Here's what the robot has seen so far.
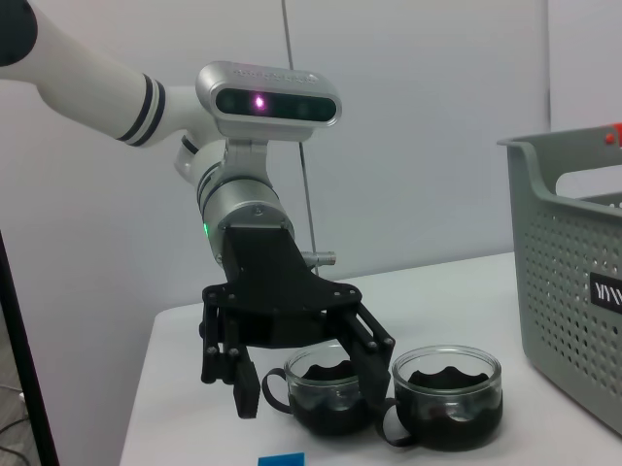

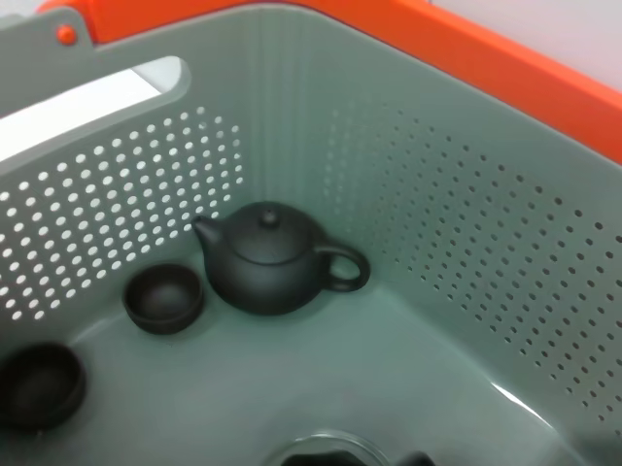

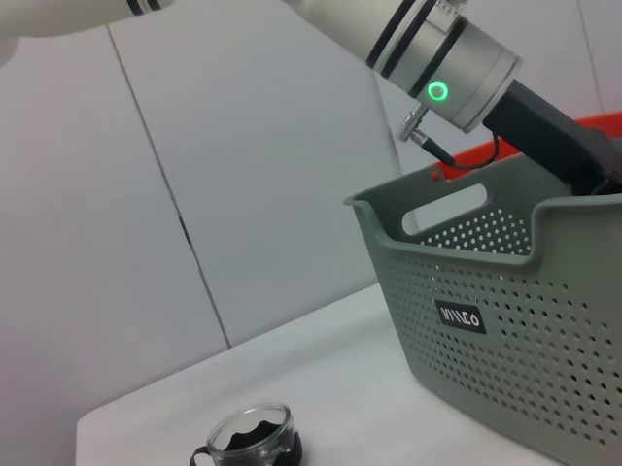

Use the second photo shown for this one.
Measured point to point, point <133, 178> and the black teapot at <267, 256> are 0.089 m apart.
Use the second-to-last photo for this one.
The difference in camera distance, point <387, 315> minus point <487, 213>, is 0.083 m.
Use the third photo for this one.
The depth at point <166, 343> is 0.877 m.
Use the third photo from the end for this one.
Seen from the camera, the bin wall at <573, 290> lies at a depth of 0.416 m.
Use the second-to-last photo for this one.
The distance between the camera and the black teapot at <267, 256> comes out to 0.354 m.
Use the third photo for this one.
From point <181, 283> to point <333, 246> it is 0.246 m.
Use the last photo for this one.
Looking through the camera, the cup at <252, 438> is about 0.510 m away.
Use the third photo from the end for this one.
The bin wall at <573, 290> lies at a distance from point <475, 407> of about 0.108 m.
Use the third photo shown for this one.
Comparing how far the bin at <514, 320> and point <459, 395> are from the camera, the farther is point <459, 395>.
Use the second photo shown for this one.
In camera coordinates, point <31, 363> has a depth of 0.334 m.
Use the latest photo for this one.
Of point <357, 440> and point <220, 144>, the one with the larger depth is point <220, 144>.
